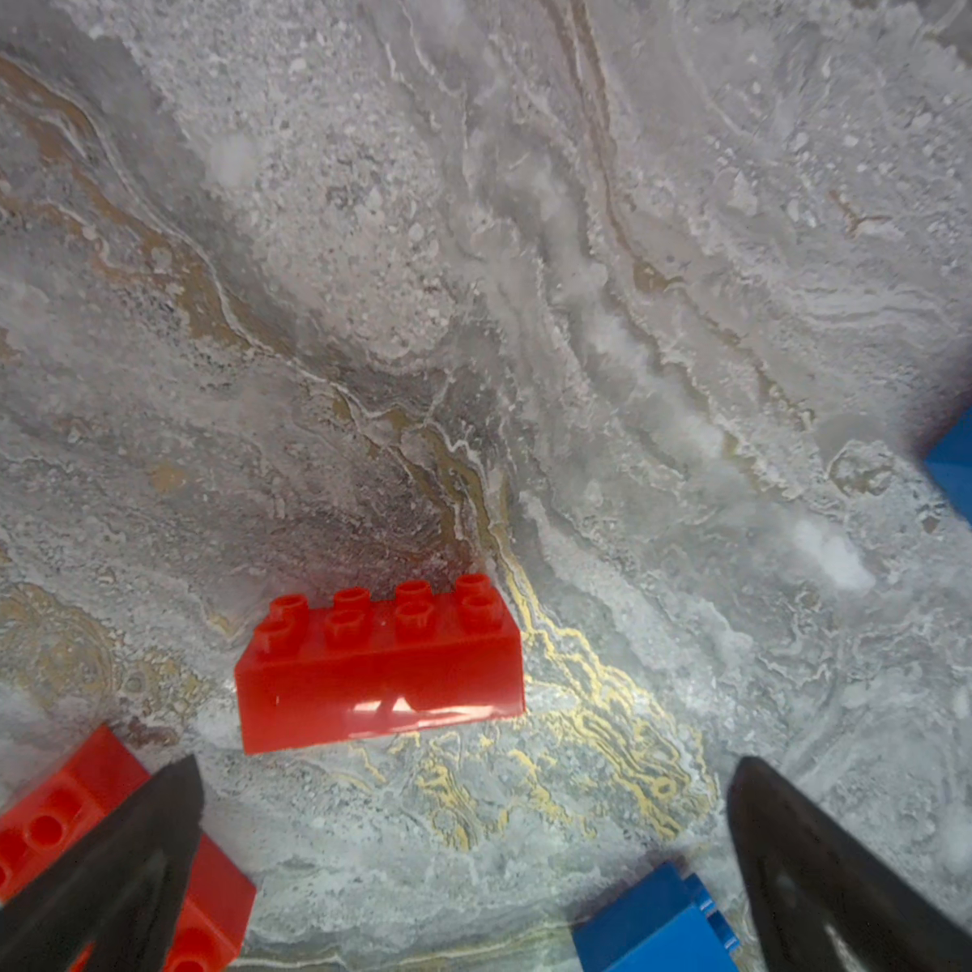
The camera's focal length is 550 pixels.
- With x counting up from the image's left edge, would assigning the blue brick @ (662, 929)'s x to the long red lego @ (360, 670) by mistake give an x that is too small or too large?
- Too large
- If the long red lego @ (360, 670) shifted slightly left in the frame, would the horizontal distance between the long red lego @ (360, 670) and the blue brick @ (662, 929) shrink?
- No
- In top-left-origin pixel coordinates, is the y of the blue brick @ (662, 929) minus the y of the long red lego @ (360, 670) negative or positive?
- Positive
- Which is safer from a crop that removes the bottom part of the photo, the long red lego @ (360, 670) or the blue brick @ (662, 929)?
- The long red lego
